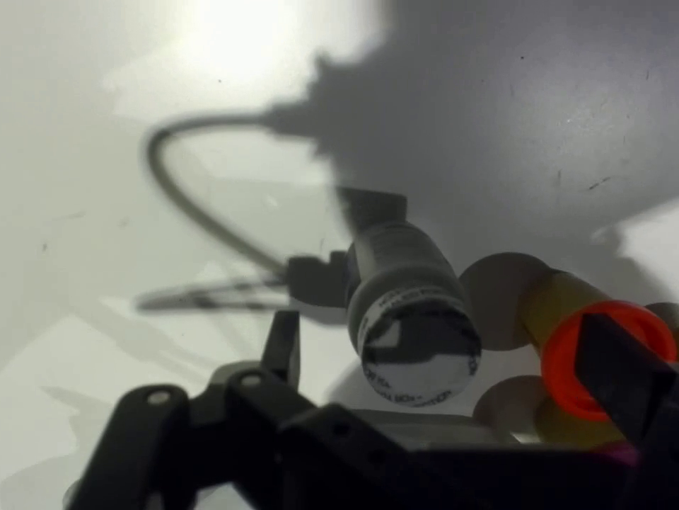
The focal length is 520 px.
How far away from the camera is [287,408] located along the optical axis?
103mm

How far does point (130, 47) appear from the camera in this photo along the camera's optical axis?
0.703 ft

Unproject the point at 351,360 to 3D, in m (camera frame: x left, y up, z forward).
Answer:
(-0.006, -0.054, 0.266)

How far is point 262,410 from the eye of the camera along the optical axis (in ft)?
0.344

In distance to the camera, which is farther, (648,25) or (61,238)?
(61,238)

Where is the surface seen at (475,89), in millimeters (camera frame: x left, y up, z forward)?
(-58, 70, 221)

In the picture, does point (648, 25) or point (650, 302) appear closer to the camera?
point (648, 25)

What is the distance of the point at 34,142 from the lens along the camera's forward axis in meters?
0.226

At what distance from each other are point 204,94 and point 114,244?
8.2 centimetres

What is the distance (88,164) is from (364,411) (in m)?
0.180

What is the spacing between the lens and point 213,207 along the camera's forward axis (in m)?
0.238

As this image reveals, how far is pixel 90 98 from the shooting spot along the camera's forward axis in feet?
0.725

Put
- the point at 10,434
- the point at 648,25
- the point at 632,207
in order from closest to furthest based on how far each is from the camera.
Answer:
the point at 648,25 < the point at 632,207 < the point at 10,434

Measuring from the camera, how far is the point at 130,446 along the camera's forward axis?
0.093m

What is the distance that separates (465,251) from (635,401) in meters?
0.125

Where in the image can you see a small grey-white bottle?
(415, 353)

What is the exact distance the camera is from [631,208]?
0.788ft

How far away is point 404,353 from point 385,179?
0.306 ft
